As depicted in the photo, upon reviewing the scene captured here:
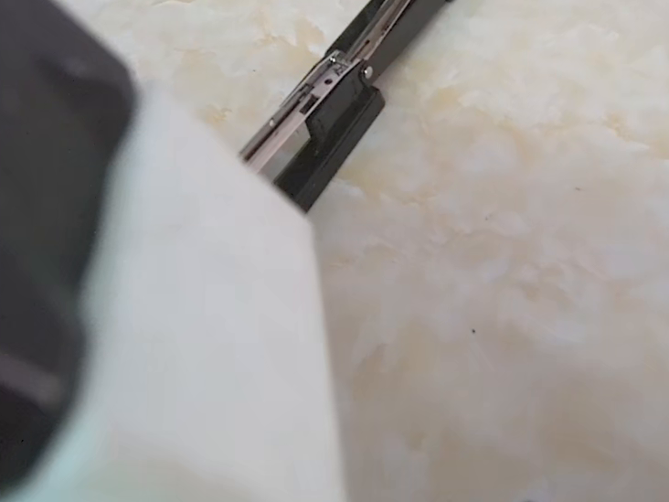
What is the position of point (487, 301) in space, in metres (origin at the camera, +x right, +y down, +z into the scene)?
(0.062, 0.018, 0.244)

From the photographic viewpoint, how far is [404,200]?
278 millimetres

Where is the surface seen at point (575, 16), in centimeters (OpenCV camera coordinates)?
(12.9, -11.7, 30.9)

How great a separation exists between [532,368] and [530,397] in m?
0.010

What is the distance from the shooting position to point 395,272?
0.260 meters

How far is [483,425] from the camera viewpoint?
0.725 feet

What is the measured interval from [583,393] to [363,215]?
0.115m

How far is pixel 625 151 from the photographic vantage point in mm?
261

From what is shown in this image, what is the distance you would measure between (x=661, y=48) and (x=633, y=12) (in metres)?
0.028

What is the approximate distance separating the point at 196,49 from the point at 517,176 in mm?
209

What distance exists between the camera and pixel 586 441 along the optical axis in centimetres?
21.0

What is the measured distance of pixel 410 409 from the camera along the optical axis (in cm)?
23.0

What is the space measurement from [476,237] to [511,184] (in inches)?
1.19

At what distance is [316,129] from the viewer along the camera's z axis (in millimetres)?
280

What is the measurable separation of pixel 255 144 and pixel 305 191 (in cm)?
3.1

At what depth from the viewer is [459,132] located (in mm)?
289

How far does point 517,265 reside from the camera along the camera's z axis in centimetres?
24.8

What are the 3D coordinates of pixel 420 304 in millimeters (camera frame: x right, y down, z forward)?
(36, 19, 250)
